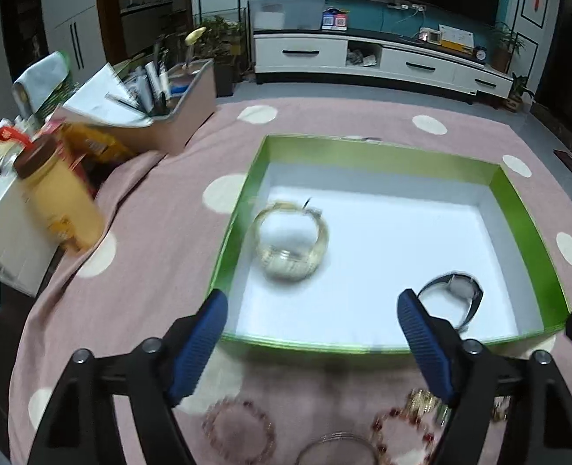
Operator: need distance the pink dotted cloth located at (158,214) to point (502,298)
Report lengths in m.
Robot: 0.395 metres
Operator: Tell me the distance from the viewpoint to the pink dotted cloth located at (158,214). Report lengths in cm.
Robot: 29.7 centimetres
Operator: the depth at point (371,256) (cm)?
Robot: 25.1 centimetres
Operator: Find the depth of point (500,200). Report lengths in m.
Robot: 0.234 metres
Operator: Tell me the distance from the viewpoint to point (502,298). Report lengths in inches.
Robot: 8.0 inches
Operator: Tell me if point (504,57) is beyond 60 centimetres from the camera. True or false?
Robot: true
